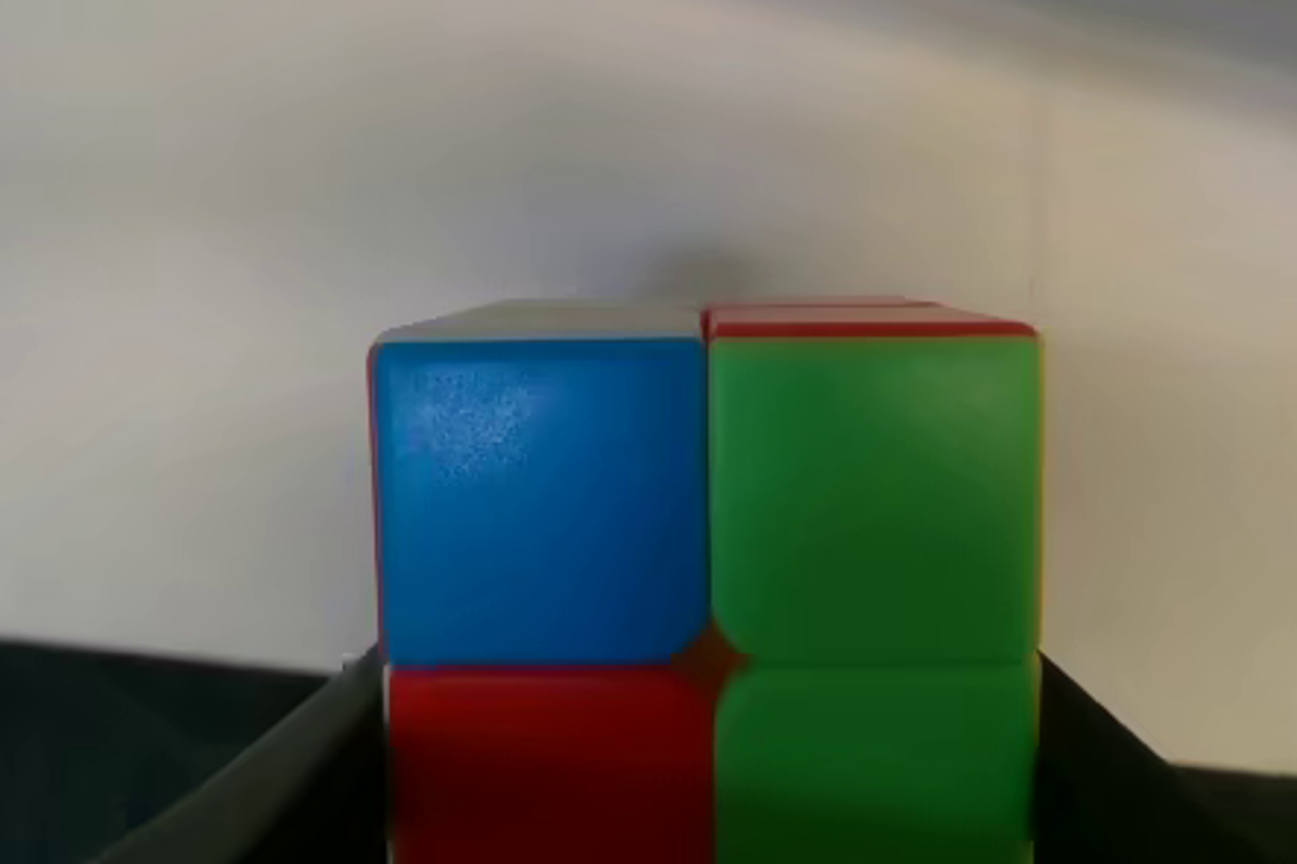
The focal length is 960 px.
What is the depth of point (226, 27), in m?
0.18
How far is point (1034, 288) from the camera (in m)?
0.20
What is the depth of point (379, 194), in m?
0.18
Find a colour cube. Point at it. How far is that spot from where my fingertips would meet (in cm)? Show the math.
Where the fingertips would meet: at (714, 640), depth ≈ 9.9 cm
Colour cube: at (707, 496), depth ≈ 7.4 cm
Forward = object depth − fingertip depth = 7.4 − 9.9 = -2.5 cm
Right of the fingertips ≈ -0.1 cm
Down from the fingertips ≈ -1.9 cm
Straight-line distance = √(forward² + right² + down²) = √((-2.5)² + (-0.1)² + (-1.9)²) = 3.1 cm
